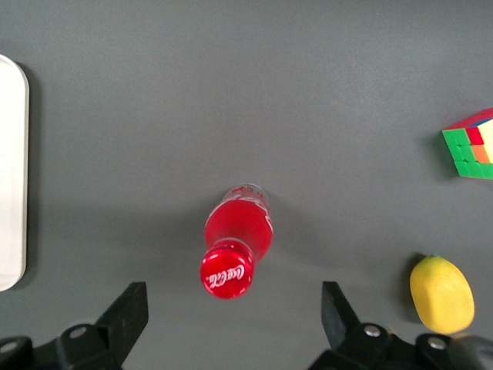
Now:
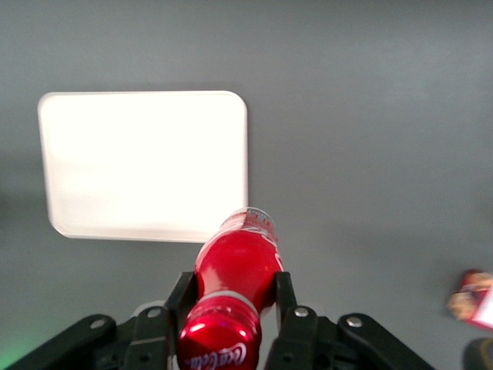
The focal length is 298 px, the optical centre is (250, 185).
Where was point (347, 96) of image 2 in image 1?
[185, 85]
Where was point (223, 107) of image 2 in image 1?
out of view
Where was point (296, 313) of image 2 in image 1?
on the gripper
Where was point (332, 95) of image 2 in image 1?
[163, 81]
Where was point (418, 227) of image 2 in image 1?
[279, 291]
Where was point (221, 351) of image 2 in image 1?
moved
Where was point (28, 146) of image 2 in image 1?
out of view
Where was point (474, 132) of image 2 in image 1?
[364, 162]
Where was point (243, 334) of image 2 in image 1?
moved
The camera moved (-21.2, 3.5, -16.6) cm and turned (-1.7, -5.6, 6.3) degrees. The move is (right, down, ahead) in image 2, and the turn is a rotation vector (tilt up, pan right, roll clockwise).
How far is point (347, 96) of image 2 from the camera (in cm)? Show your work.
Match in image 1: (185, 85)
Lens distortion: small
Without the rotation = (185, 85) rotated by (1.7, 5.6, -6.3) degrees = (204, 83)
Parallax in x = 204 - 347 = -143 px
Pixels from centre = 204 - 250 = -46 px
Depth = (focal length × move right - pixels from centre × move ahead) / parallax = (298 × (-21.2) - (-46) × (-16.6)) / (-143) = (-6317.6 - 763.6) / (-143) = -7081.2 / (-143) = 49.5 cm
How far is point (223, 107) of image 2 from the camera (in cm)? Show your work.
Match in image 1: out of view, so can't triangulate
Depth by eye ≈ 50.8 cm
